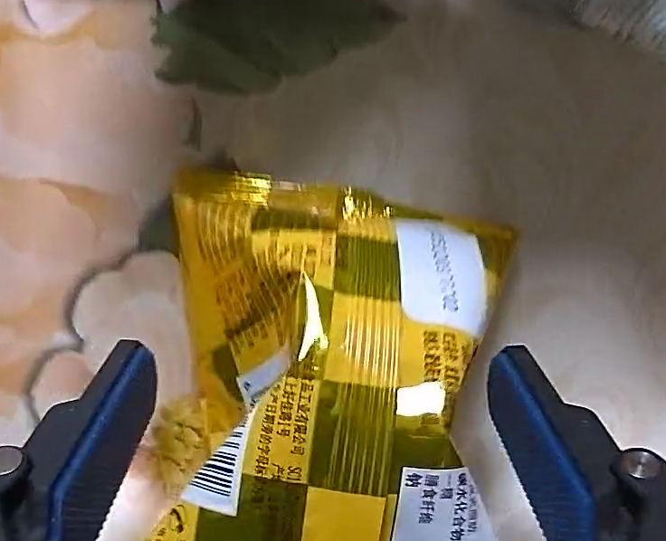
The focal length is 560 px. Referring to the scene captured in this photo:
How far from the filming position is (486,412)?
0.138 meters

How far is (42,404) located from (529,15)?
178 mm

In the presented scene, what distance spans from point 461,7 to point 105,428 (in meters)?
0.146

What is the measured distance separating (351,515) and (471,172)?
3.80 inches

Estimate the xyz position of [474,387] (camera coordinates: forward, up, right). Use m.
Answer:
(0.138, -0.030, 0.036)

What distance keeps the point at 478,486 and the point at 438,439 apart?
0.185ft

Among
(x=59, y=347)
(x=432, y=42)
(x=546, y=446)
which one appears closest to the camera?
(x=546, y=446)

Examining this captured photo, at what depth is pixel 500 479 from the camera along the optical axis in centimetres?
13.4

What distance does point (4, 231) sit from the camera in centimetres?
12.4

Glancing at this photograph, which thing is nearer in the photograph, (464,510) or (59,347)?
(464,510)

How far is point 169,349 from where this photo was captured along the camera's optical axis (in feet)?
0.434

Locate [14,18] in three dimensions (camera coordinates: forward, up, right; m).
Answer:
(0.132, 0.071, -0.094)

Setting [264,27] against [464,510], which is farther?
[264,27]

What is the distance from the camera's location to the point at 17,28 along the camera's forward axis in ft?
0.433

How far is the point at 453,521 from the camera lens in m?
0.083

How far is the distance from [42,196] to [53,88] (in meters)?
0.031

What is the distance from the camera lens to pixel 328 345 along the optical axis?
0.314 ft

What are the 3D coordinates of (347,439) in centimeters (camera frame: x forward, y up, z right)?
(8.8, -2.7, 0.2)

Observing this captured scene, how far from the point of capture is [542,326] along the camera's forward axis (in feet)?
0.467

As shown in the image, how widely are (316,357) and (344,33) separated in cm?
9.6

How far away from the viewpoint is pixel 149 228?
135 mm

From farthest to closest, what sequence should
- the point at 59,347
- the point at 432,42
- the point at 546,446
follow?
the point at 432,42 > the point at 59,347 > the point at 546,446

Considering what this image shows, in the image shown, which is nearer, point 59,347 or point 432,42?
point 59,347
